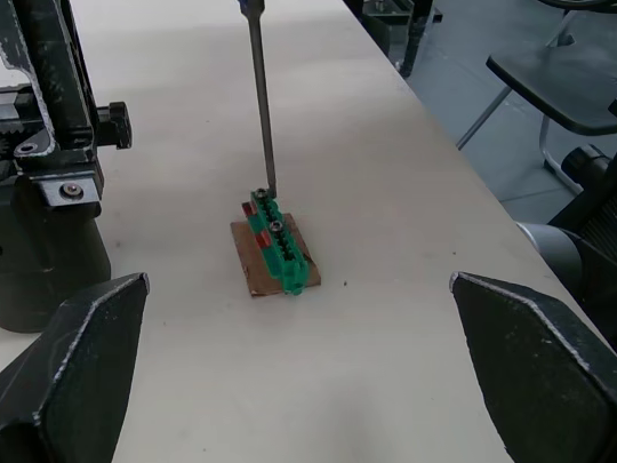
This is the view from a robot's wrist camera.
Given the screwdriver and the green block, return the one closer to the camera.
screwdriver

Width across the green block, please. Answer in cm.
1.3

